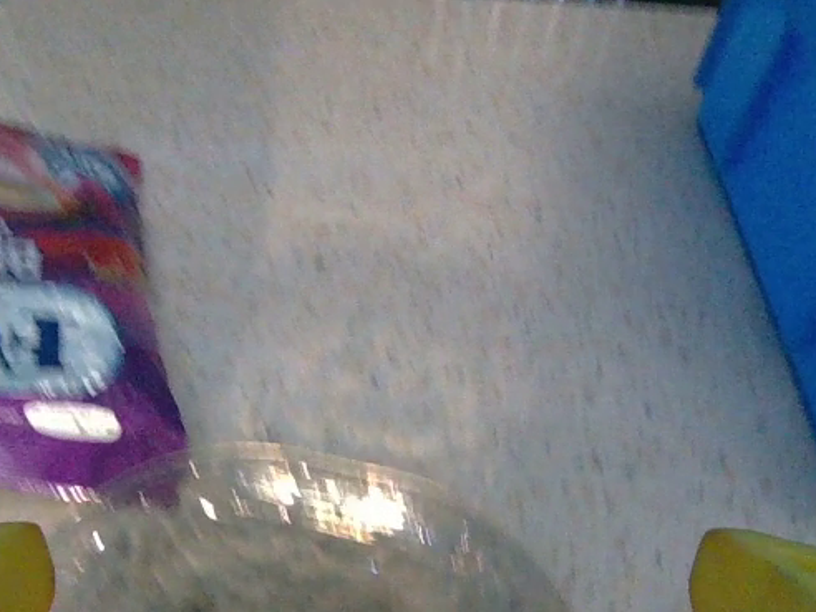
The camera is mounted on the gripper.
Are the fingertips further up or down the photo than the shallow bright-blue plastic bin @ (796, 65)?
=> down
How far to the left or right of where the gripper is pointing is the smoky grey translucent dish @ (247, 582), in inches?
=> left 1.3 in
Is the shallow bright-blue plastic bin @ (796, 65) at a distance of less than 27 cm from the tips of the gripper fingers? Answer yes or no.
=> yes
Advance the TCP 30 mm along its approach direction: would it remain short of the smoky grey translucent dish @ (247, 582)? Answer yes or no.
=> yes
